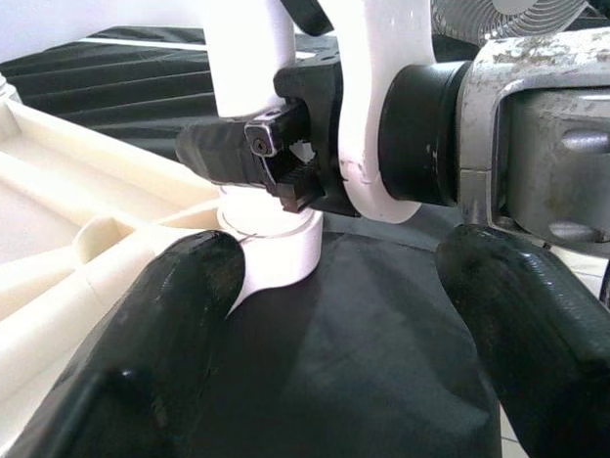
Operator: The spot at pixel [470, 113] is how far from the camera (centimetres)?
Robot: 9.1 cm
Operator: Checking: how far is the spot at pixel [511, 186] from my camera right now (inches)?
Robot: 3.7 in
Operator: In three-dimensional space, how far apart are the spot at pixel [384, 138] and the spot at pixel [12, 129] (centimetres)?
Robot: 40.0 cm
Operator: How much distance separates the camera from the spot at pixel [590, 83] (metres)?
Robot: 0.076 m
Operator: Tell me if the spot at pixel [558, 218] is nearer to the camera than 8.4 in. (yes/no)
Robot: yes
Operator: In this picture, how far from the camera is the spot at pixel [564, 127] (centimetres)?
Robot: 7.9 cm
